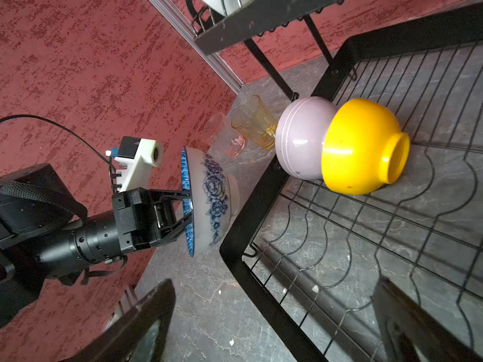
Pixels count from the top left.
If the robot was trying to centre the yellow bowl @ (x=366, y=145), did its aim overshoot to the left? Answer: yes
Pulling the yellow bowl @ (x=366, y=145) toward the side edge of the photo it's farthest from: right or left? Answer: left
